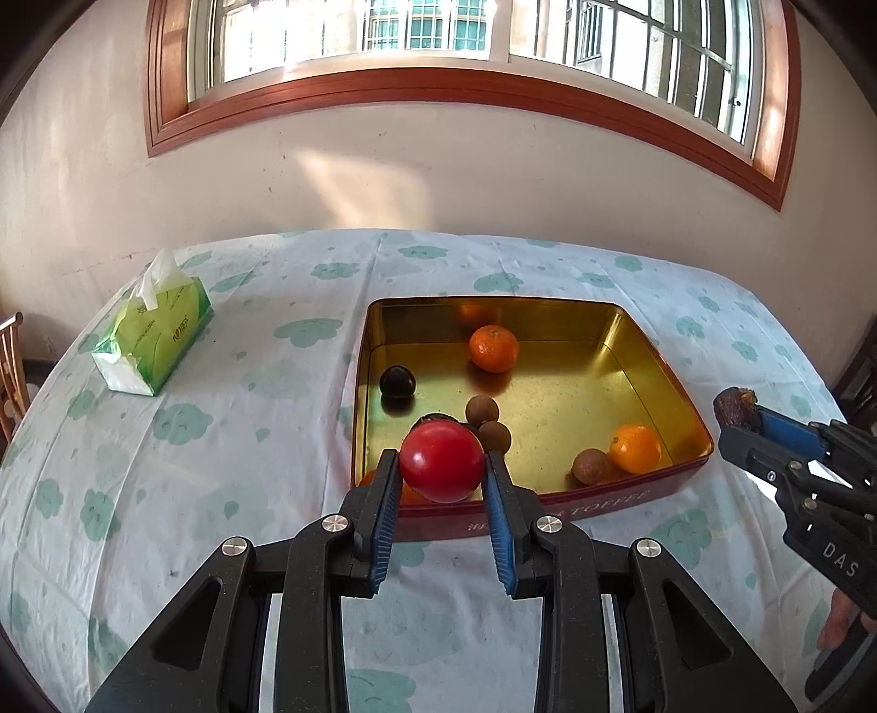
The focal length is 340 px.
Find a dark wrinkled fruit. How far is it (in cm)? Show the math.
Location: (397, 382)
Edge pixels: (379, 382), (415, 382)
Apparent span = 415 - 379 = 36 px
Real span ≈ 2.7 cm
Depth = focal length · real span / apparent span = 340 · 2.7 / 36 = 25.5 cm
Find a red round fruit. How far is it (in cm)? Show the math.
Location: (439, 456)
Edge pixels: (399, 461), (484, 461)
Apparent span = 484 - 399 = 85 px
Real span ≈ 2.8 cm
Depth = focal length · real span / apparent span = 340 · 2.8 / 85 = 11.2 cm
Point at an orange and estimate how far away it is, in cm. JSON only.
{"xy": [635, 449], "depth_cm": 19.6}
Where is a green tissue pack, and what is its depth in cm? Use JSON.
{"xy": [157, 325], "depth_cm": 23.8}
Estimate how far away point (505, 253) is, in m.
0.464
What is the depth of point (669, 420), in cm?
22.5
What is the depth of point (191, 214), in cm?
55.4
